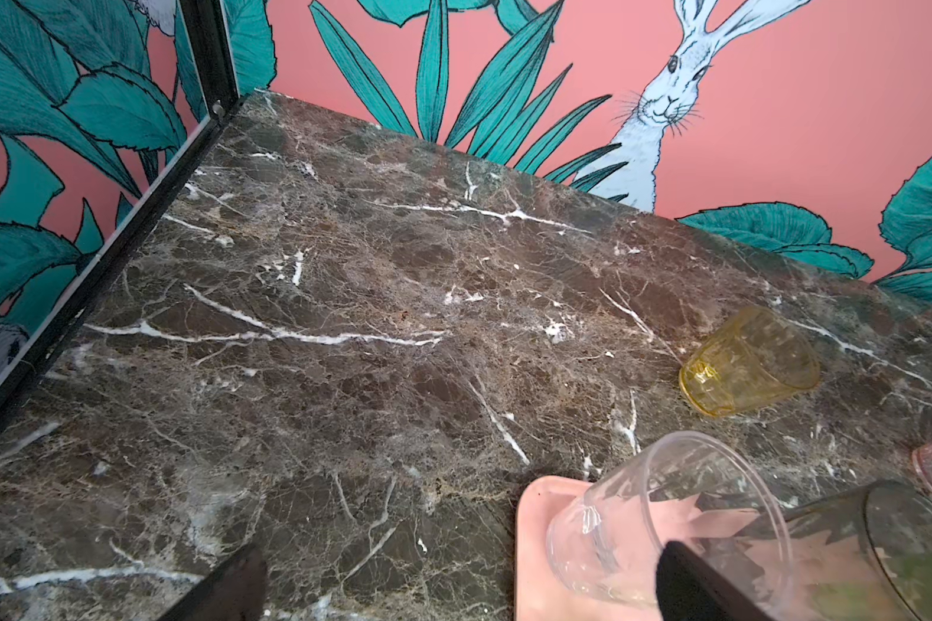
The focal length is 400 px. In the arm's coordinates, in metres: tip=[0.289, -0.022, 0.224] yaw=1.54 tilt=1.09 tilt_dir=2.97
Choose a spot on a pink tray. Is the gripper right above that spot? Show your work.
Pink tray: at (561, 620)
Where the gripper would land: (370, 607)
Error right in the image ≈ 0.135 m
Error up in the image ≈ -0.007 m
Image right, in the arm's axes = (cos(yaw), sin(yaw)) = (cos(1.54), sin(1.54)) = (0.031, 1.000)
Image up, in the arm's axes = (-sin(yaw), cos(yaw)) = (-1.000, 0.031)
Move = error right × image right + error up × image up = 0.135 × (0.031, 1.000) + (-0.007) × (-1.000, 0.031) = (0.011, 0.135) m
New position = tip + move = (0.289, -0.022) + (0.011, 0.135) = (0.300, 0.113) m
Length of the move = √(0.011² + 0.135²) = 0.135 m
Lined up (within 0.02 m)? 0.135 ≥ 0.02, so no
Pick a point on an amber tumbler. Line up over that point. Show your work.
Amber tumbler: at (754, 364)
Where the gripper would land: (370, 607)
Error right in the image ≈ 0.301 m
Error up in the image ≈ 0.163 m
Image right, in the arm's axes = (cos(yaw), sin(yaw)) = (cos(1.54), sin(1.54)) = (0.031, 1.000)
Image up, in the arm's axes = (-sin(yaw), cos(yaw)) = (-1.000, 0.031)
Move = error right × image right + error up × image up = 0.301 × (0.031, 1.000) + 0.163 × (-1.000, 0.031) = (-0.154, 0.306) m
New position = tip + move = (0.289, -0.022) + (-0.154, 0.306) = (0.135, 0.284) m
Length of the move = √((-0.154)² + 0.306²) = 0.343 m
Lined up already (within 0.02 m)? 0.343 ≥ 0.02, so no
